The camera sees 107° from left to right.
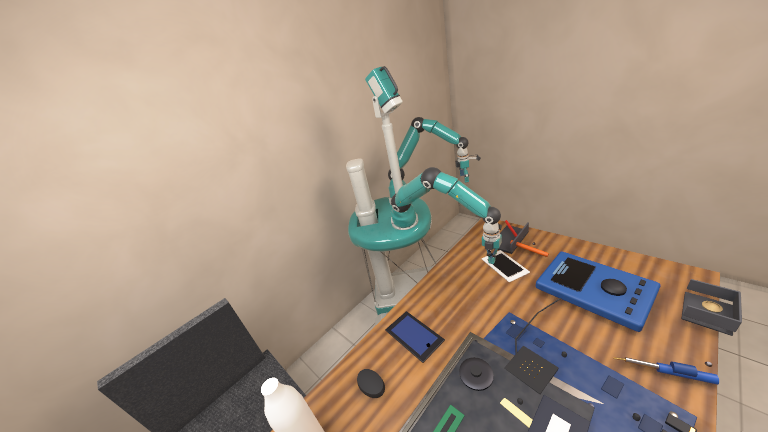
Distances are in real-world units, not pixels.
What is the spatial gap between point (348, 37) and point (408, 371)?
1.816 m

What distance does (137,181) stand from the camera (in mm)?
1188

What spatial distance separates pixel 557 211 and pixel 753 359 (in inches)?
52.07

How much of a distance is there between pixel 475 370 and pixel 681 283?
92.5cm

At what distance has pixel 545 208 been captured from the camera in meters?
2.524

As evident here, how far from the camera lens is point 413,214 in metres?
1.578

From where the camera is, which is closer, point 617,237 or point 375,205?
point 375,205

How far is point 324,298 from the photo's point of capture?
2.075 metres

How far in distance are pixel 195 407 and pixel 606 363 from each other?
160.7 centimetres

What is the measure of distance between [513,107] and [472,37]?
634 millimetres

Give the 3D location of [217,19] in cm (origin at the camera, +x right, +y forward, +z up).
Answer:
(-73.1, 125.8, 86.3)

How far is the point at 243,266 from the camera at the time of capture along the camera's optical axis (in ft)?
5.222

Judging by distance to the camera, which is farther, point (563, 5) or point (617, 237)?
point (617, 237)

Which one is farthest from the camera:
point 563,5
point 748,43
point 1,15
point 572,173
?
point 572,173

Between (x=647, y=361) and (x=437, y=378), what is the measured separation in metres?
0.673

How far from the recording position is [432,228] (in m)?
2.910

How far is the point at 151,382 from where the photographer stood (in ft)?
3.583

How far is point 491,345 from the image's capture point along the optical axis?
104.9 centimetres

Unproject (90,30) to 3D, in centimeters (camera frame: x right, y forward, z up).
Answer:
(-103.1, 100.7, 65.2)

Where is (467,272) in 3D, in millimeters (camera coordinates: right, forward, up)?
(412, 1415, -279)

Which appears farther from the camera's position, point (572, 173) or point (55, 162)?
point (572, 173)

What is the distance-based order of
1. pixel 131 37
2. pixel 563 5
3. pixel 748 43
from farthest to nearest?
pixel 563 5, pixel 748 43, pixel 131 37

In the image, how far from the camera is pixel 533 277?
4.288ft
